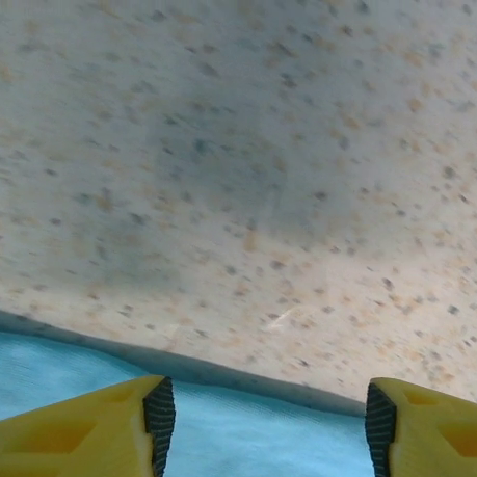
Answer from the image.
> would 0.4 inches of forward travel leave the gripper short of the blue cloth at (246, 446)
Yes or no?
yes
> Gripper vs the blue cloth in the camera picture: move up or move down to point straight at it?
down
